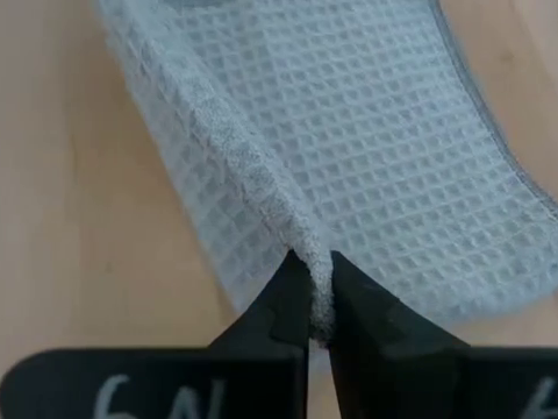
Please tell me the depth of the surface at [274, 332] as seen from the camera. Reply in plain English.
Looks like 0.063 m.
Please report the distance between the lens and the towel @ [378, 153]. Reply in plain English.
Looks like 0.159 m.
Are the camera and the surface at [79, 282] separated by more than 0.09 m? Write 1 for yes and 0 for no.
1
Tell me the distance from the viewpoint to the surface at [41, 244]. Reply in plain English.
Close to 0.140 m.
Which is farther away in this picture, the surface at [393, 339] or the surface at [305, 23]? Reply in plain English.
The surface at [305, 23] is further away.
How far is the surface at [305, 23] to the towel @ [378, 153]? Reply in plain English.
Roughly 0.071 m in a straight line.
